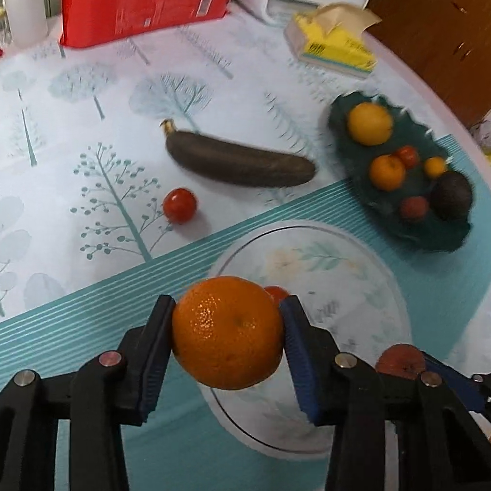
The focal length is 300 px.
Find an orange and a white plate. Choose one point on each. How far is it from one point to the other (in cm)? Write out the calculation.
Orange: at (226, 321), depth ~ 9.7 cm
White plate: at (349, 295), depth ~ 23.3 cm
Difference in the image plane ~ 11.0 cm
Depth difference = 23.3 - 9.7 = 13.6 cm
Total distance = sqrt(difference in the image plane**2 + depth difference**2) = sqrt(11.0**2 + 13.6**2) = 17.5 cm
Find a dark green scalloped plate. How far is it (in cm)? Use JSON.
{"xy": [432, 234], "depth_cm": 27.3}
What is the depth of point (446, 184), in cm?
27.0
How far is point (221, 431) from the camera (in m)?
0.168
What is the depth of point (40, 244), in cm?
19.9
